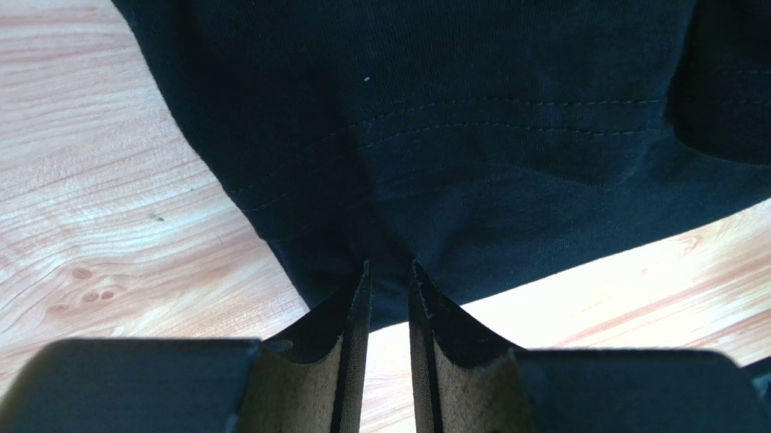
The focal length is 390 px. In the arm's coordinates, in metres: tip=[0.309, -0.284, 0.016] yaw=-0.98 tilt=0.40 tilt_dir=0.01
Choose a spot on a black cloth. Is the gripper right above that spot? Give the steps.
Black cloth: at (515, 136)
Going straight down, the gripper lands at: (387, 266)
Gap right in the image: about 0.043 m
Gap up in the image: about 0.050 m
Image right, in the arm's axes = (cos(yaw), sin(yaw)) = (cos(-0.98), sin(-0.98)) = (0.557, -0.830)
Image up, in the arm's axes = (-sin(yaw), cos(yaw)) = (0.830, 0.557)
Move = gap right * image right + gap up * image up = 0.043 * (0.557, -0.830) + 0.050 * (0.830, 0.557) = (0.065, -0.008) m
Target = tip + move = (0.309, -0.284) + (0.065, -0.008) = (0.374, -0.292) m
Distance to move = sqrt(0.065^2 + (-0.008)^2) = 0.065 m
Lined up (within 0.02 m)? 0.065 >= 0.02, so no
